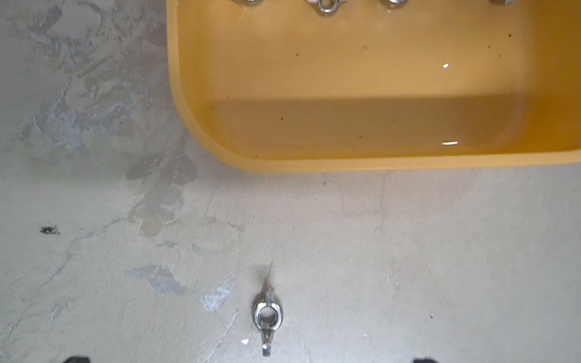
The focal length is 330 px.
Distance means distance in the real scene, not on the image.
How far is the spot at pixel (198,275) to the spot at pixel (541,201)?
I'd say 9.4 inches.

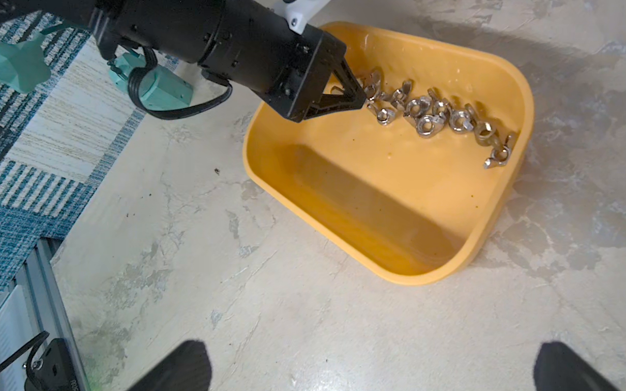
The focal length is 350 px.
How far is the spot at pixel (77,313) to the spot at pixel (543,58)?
I'd say 25.9 inches.

